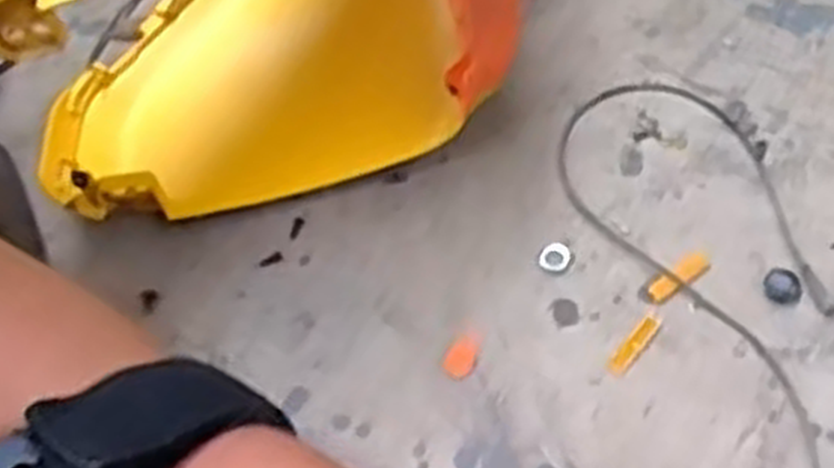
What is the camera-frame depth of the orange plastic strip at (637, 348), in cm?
72.3
